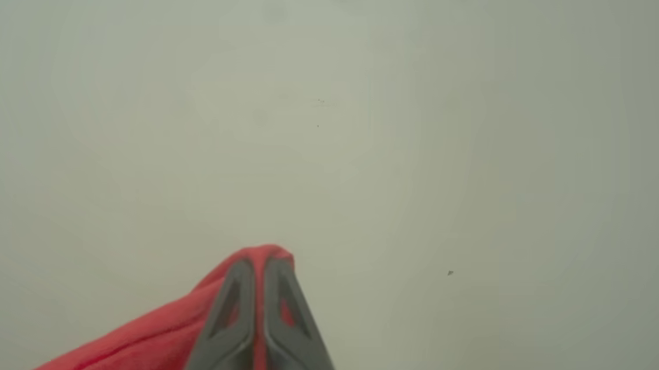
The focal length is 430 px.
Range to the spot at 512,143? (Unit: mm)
Depth: 516 millimetres.
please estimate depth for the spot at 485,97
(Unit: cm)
The spot at 485,97 sits about 50.0 centimetres away.
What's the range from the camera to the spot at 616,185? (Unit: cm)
Estimated at 53.4 centimetres.
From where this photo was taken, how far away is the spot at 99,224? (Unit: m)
About 0.479 metres.
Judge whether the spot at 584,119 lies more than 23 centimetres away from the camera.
Yep
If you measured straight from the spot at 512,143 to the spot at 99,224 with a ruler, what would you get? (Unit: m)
0.482 metres
